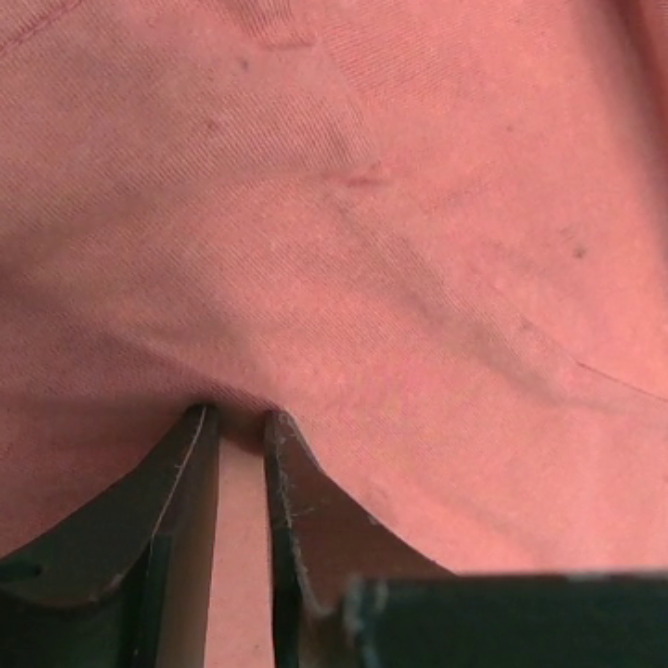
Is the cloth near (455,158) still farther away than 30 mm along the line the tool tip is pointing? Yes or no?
yes
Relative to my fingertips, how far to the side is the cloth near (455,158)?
4.5 cm to the right
